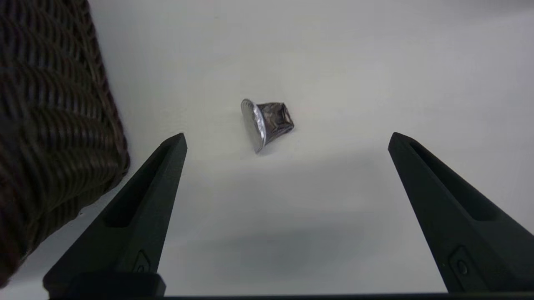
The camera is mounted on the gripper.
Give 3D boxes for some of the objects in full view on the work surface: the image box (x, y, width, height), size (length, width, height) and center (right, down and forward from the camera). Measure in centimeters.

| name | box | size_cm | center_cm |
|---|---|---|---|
| silver coffee capsule | [241, 99, 53, 54] | [3.2, 2.9, 2.7] | [0.0, -1.9, 17.7] |

